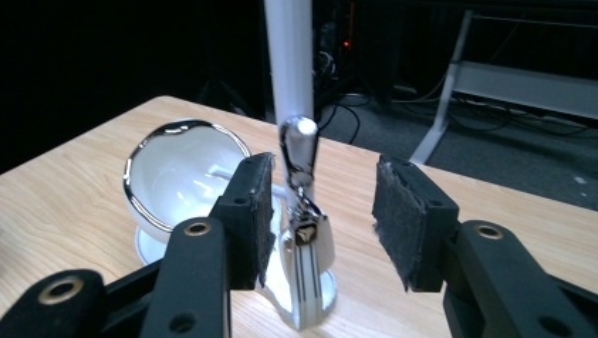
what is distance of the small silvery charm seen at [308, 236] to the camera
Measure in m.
Somewhere near 0.188 m.
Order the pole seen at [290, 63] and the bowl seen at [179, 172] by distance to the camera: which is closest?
The pole is closer.
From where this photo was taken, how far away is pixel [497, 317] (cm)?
Somewhere near 5.1 cm.
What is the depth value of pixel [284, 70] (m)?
Around 0.155 m.
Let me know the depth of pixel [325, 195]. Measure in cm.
Approximately 40.1 cm.
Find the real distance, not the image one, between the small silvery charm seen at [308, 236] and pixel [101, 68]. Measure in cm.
They're about 123.7 cm apart.
